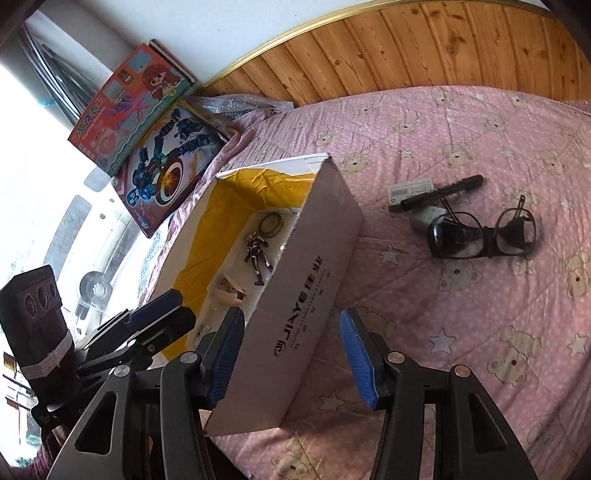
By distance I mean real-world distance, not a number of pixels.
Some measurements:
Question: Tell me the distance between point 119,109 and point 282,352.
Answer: Somewhere around 0.939 metres.

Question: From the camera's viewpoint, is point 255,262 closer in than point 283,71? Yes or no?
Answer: Yes.

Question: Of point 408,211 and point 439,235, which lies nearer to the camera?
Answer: Point 439,235 is closer to the camera.

